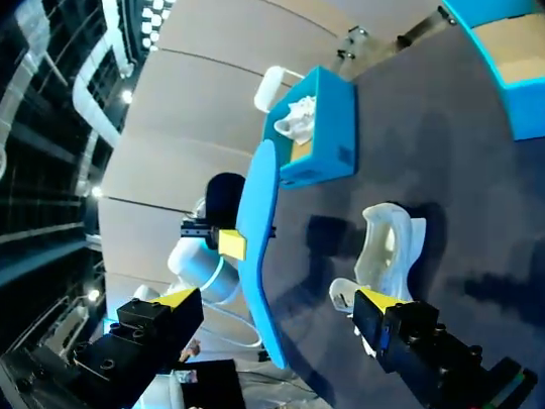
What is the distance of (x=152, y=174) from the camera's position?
5.030ft

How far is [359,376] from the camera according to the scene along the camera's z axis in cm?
33.7

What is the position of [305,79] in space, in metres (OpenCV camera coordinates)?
(0.098, -0.388, 0.571)

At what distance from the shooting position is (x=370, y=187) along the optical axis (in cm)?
46.2

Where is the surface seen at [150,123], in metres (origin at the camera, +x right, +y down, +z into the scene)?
(-1.093, -0.734, 1.589)

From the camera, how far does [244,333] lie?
1.907 meters

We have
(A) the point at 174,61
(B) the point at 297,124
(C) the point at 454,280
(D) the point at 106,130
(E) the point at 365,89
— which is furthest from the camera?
(D) the point at 106,130

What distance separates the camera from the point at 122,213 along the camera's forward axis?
4.601 feet

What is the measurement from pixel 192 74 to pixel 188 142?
2.169 feet

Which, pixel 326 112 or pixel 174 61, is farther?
pixel 174 61

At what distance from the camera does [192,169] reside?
1705 millimetres

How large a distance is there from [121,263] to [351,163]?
1.996 meters

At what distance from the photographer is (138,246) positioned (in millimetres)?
1544

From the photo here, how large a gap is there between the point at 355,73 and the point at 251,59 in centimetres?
101.1

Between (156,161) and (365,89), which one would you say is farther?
(156,161)

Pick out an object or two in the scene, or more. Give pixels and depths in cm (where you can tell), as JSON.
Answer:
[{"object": "insole", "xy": [258, 238], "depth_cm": 18.2}, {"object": "shoe", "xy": [392, 248]}]

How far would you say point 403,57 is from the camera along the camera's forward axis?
0.384 metres

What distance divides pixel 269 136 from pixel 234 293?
605mm
